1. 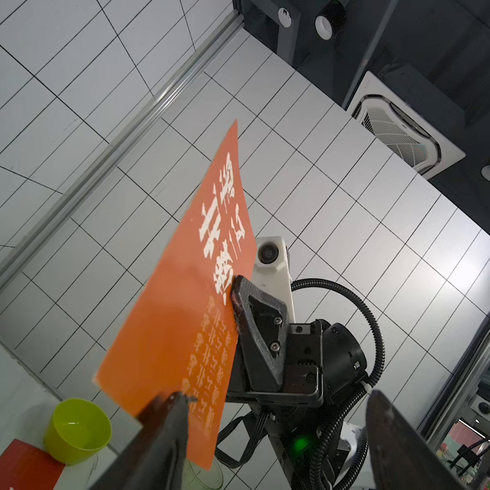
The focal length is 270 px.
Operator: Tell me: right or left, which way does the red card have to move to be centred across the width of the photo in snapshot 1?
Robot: Right.
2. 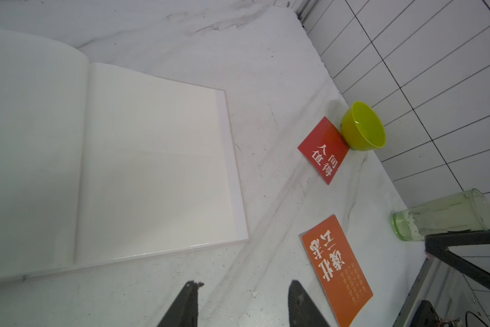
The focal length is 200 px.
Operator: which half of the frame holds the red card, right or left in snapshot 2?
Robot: Right.
